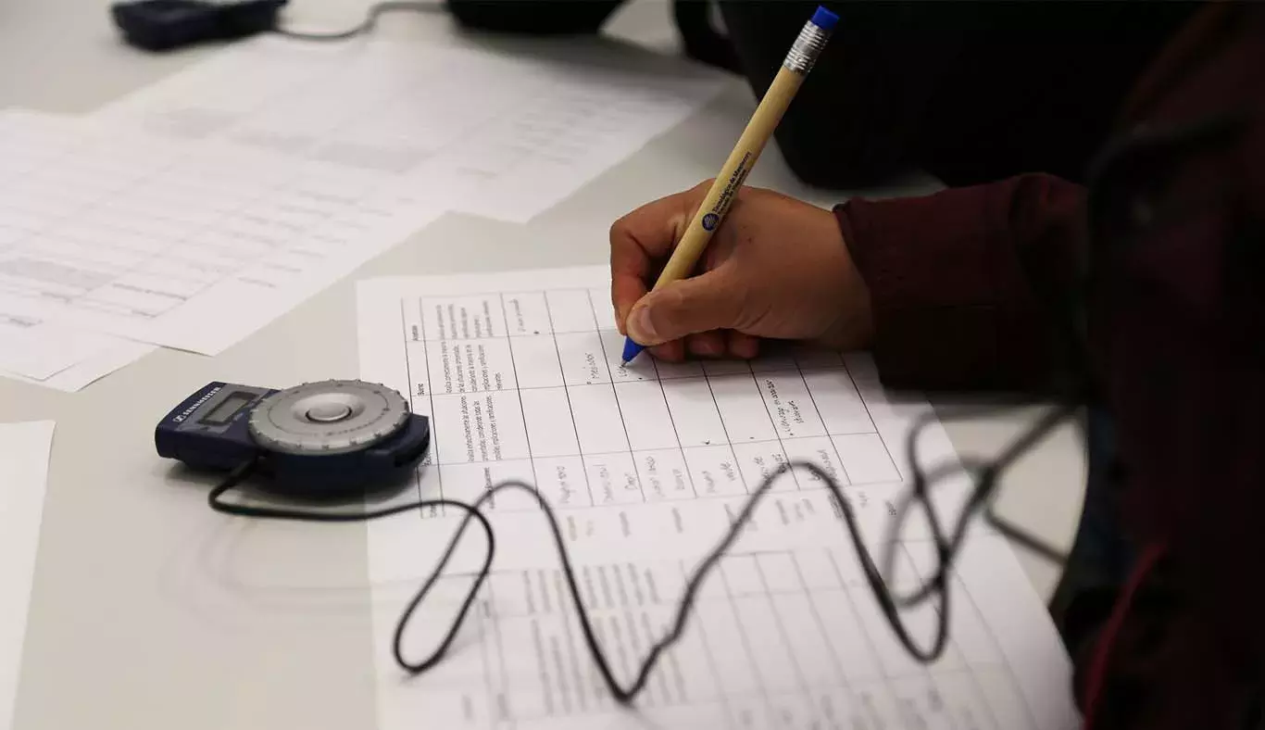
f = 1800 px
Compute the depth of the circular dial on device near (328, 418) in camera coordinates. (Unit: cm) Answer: It's roughly 63.7 centimeters from the lens.
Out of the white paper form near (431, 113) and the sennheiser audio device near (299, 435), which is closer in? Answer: The sennheiser audio device is closer to the camera.
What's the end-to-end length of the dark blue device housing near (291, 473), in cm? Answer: Around 9.0 centimeters, longest side.
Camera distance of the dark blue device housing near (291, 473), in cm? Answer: Estimated at 61.9 centimeters.
